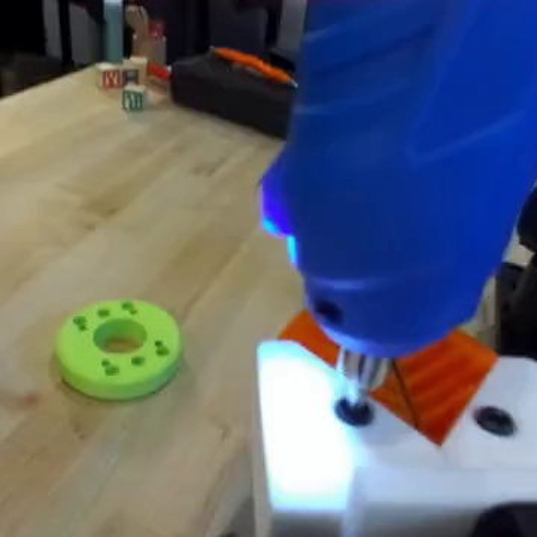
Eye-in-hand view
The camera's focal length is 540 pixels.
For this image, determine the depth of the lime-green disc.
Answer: 40.9 cm.
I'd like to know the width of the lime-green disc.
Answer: 8.5 cm.
